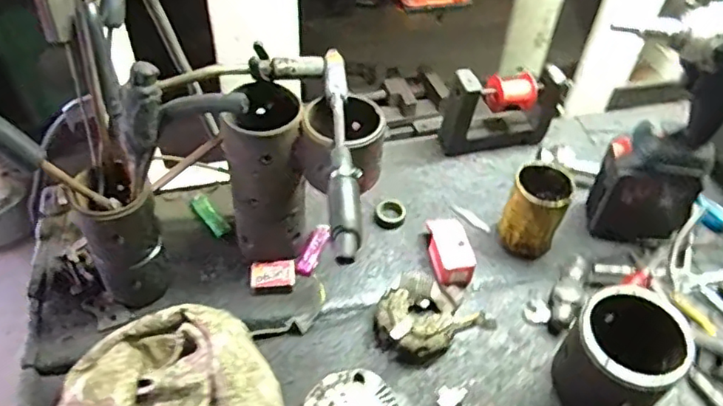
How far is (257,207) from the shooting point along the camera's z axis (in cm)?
70.1

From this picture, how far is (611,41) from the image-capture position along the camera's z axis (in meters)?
1.081

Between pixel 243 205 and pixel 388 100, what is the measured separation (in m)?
0.580

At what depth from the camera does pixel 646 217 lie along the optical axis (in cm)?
82.6

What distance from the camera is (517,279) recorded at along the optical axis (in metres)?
0.785

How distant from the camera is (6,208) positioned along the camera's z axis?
191.7 centimetres

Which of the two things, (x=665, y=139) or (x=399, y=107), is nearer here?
(x=665, y=139)

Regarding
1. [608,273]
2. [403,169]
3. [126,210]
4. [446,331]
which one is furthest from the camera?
[403,169]

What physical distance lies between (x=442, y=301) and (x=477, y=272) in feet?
0.264

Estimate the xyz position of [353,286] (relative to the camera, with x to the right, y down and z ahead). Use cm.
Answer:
(-1.0, 10.9, 77.1)

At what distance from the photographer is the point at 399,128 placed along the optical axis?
1.197 meters

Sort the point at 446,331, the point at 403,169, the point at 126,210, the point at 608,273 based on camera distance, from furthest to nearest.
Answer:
1. the point at 403,169
2. the point at 608,273
3. the point at 446,331
4. the point at 126,210

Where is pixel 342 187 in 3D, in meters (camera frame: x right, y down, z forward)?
(-0.017, -0.014, 0.539)

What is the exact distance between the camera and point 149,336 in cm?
65.2

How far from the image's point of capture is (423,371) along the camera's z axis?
0.697m

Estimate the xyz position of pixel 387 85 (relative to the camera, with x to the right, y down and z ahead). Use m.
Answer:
(0.055, -0.245, 1.224)

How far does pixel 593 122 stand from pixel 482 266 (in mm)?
413

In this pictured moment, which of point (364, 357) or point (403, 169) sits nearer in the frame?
point (364, 357)

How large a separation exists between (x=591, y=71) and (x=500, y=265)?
52.5 centimetres

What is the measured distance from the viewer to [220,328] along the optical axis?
0.605m

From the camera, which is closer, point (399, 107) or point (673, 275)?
point (673, 275)

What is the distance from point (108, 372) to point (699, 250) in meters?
0.778

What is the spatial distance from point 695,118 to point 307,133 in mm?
460
